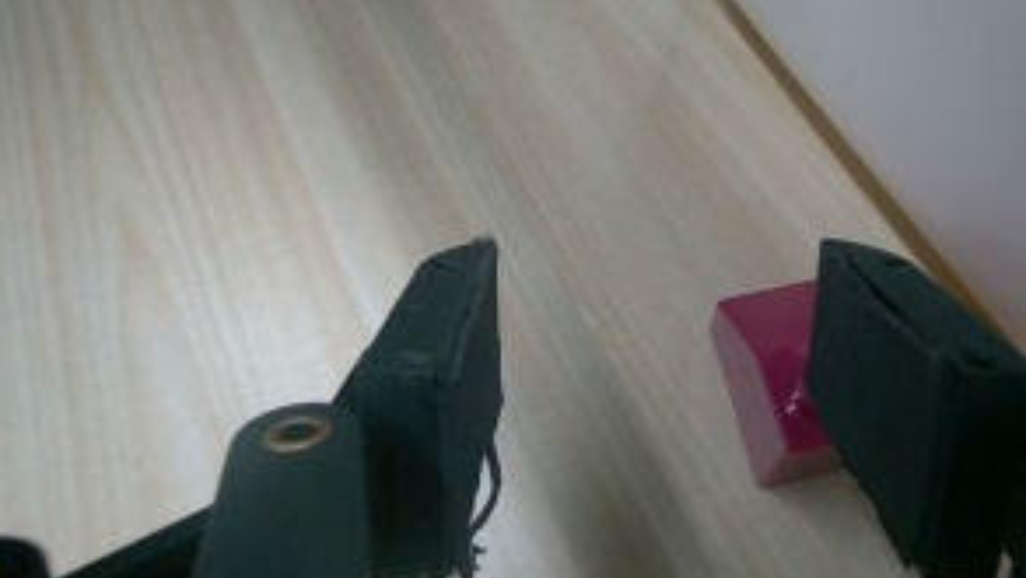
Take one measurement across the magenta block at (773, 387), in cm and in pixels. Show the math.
Actual size ≈ 3.3 cm
Opposite edges: (760, 291), (787, 481)
Size in pixels = √((787 - 760)² + (481 - 291)²) = 192 px
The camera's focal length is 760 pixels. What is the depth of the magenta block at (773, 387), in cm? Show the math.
Distance from the camera = focal length · actual size / size in pixels = 760 · 3.3 / 192 = 13.1 cm
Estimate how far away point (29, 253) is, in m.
0.163
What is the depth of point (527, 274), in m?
0.156
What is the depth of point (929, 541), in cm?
7.4
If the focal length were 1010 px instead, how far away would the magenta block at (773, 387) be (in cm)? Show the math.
Distance from the camera = focal length · actual size / size in pixels = 1010 · 3.3 / 192 = 17.4 cm
